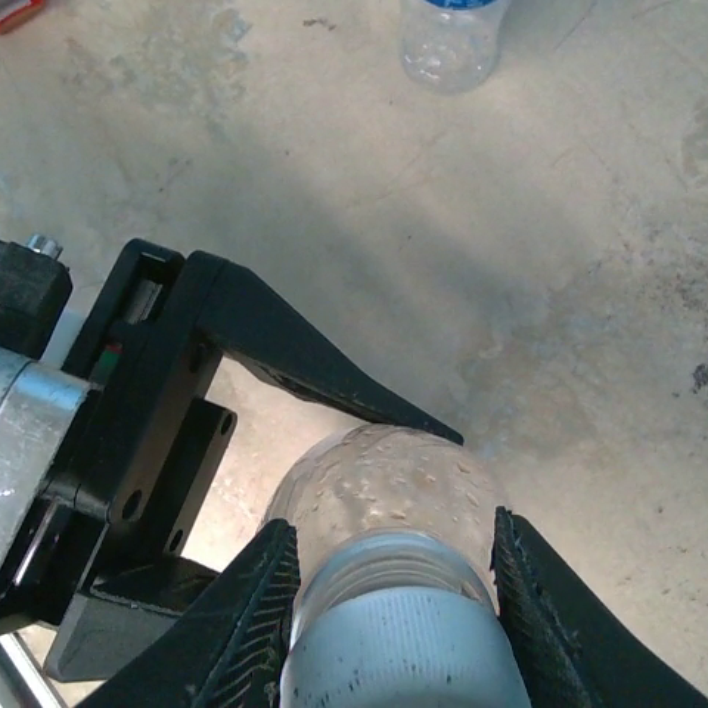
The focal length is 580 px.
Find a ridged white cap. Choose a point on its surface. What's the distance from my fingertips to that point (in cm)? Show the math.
Where the fingertips would meet: at (397, 547), depth ~ 9.6 cm
Ridged white cap: at (412, 648), depth ~ 7.3 cm
Forward = object depth - fingertip depth = 7.3 - 9.6 = -2.3 cm
Right of the fingertips ~ 0.2 cm
Down from the fingertips ~ 0.5 cm
Total distance = sqrt(forward**2 + right**2 + down**2) = sqrt((-2.3)**2 + 0.2**2 + 0.5**2) = 2.4 cm
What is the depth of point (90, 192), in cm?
36.4
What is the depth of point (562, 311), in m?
0.34
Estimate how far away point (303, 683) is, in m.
0.07
